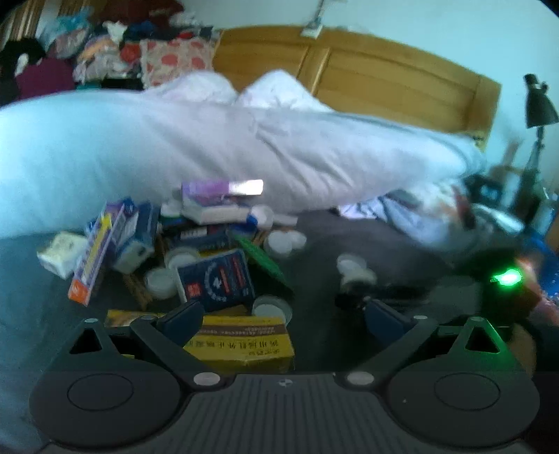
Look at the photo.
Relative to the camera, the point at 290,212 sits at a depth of 442 millimetres.
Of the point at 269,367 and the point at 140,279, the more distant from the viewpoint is the point at 140,279.
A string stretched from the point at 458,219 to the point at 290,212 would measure 370 millimetres.
